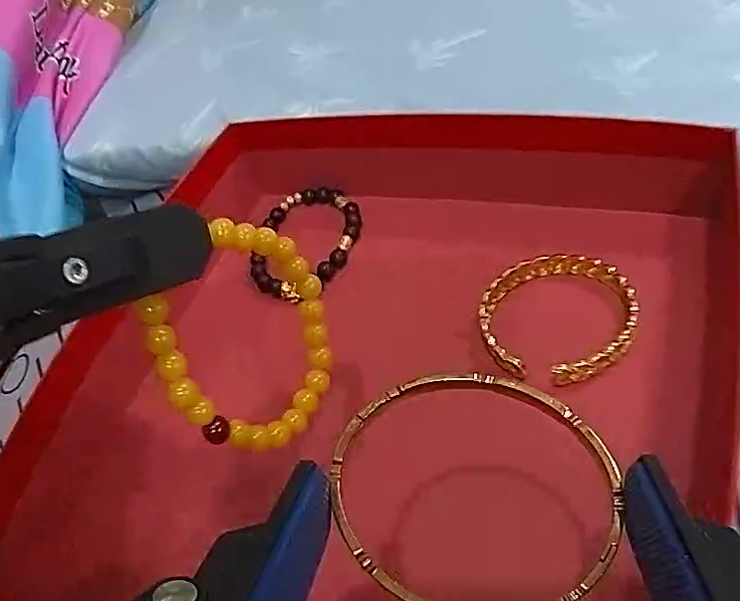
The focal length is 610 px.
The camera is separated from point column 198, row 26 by 17.7 in.
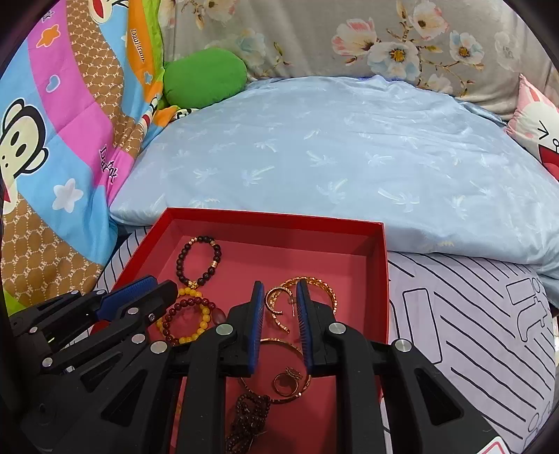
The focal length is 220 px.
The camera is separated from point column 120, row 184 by 12.6 in.
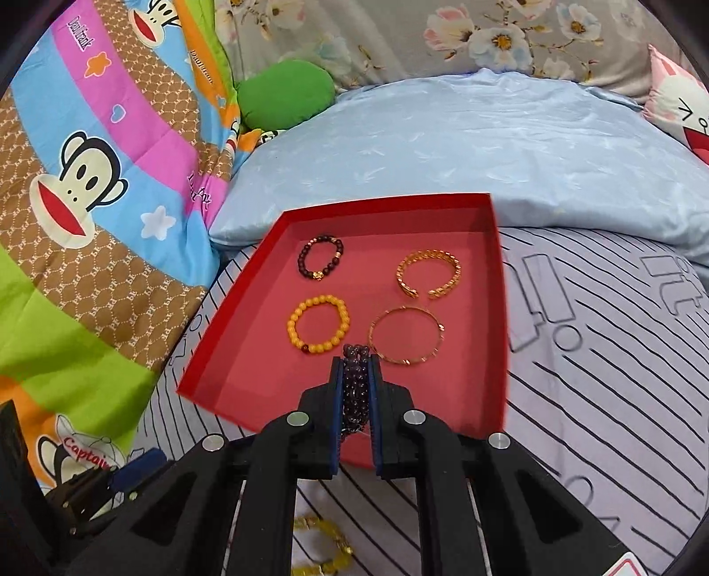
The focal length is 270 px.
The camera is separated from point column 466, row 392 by 6.7 in.
